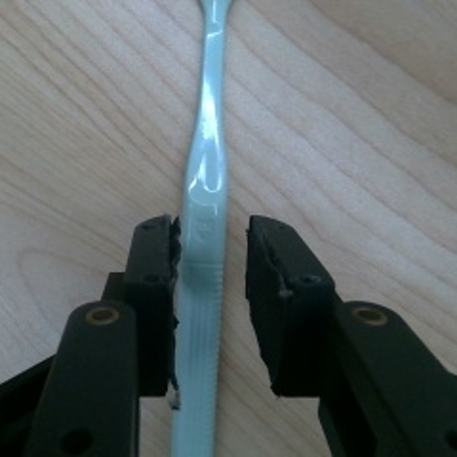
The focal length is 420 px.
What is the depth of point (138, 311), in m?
0.073
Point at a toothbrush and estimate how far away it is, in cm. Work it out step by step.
Pixel: (200, 290)
Edges: (183, 227), (224, 229)
Size in the image = sqrt((224 - 183)^2 + (229 - 227)^2) = 41 px
True size ≈ 1.0 cm
Distance from the camera = focal length * true size / size in the image = 420 * 1.0 / 41 = 10.2 cm
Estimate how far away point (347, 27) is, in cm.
11.7
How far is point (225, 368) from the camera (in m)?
0.124
